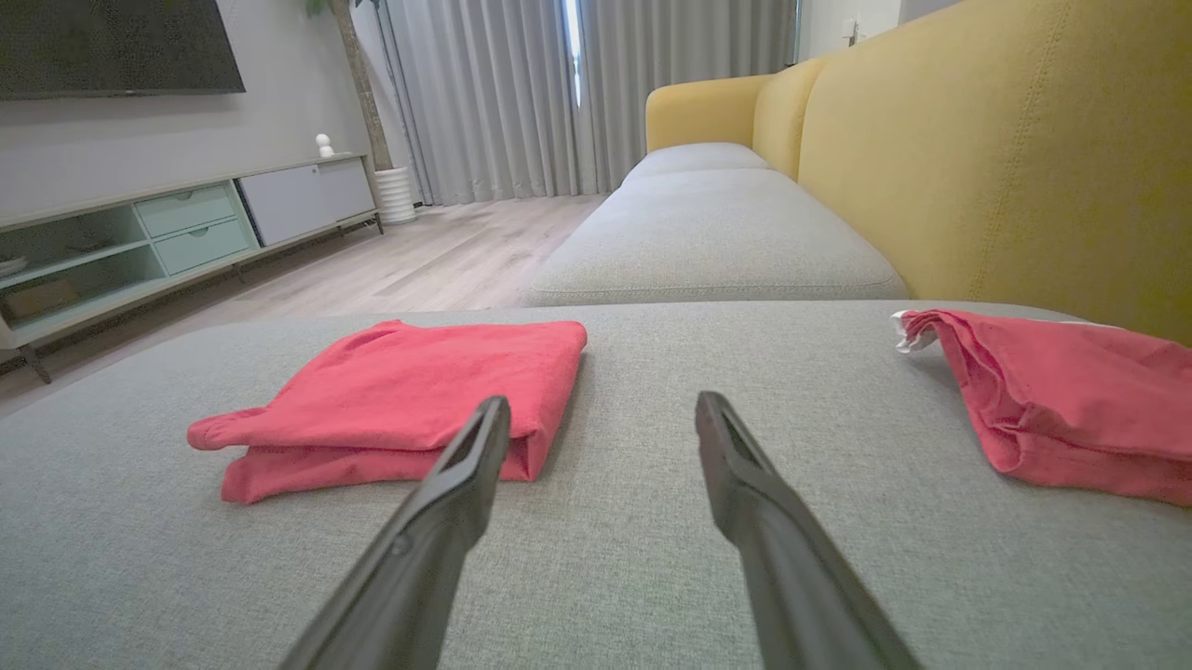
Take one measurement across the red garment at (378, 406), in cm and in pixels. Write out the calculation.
Physical span ≈ 22.2 cm
Edges: (195, 422), (570, 391)
Apparent span = √((570 - 195)² + (422 - 391)²) = 376 px
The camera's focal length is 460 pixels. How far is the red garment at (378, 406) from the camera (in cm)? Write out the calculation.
Distance = focal length × physical span / apparent span = 460 × 22.2 / 376 = 27.2 cm
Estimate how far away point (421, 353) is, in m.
0.30
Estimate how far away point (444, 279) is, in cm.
192.7
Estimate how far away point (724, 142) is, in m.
2.46
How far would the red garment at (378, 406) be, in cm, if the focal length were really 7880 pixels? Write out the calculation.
Distance = focal length × physical span / apparent span = 7880 × 22.2 / 376 = 465.3 cm
